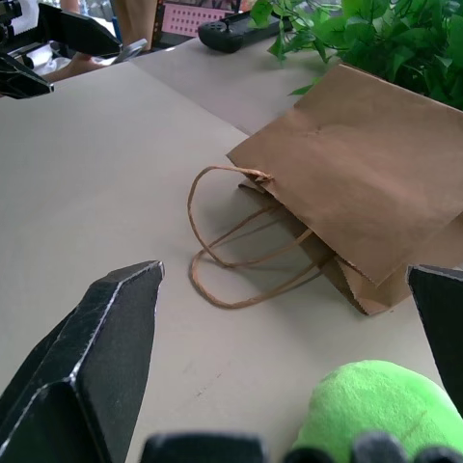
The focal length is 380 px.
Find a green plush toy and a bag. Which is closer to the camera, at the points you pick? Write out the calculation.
Green plush toy: at (373, 394), depth ≈ 18.2 cm
Bag: at (393, 178), depth ≈ 27.7 cm
Compare the depths: 18.2 < 27.7
Answer: green plush toy
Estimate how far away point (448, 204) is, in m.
0.249
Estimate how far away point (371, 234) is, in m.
0.262
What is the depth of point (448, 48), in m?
0.406
